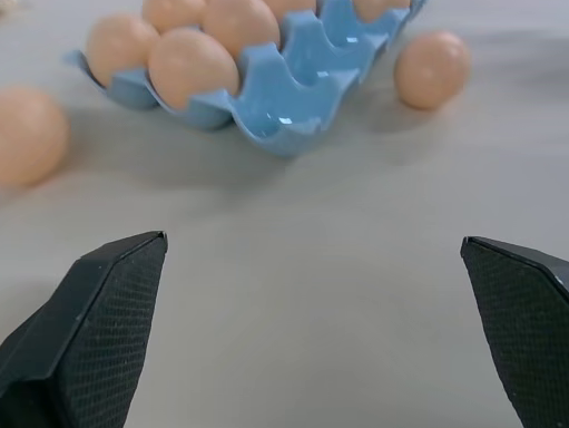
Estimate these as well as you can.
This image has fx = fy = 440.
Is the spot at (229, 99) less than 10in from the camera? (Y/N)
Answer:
Y
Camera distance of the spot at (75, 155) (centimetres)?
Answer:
around 21cm
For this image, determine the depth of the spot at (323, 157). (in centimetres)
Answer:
around 21cm
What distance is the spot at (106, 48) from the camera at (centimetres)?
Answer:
around 22cm
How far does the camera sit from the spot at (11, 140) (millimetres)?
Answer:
around 180mm
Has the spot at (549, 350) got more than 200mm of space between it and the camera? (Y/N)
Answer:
N
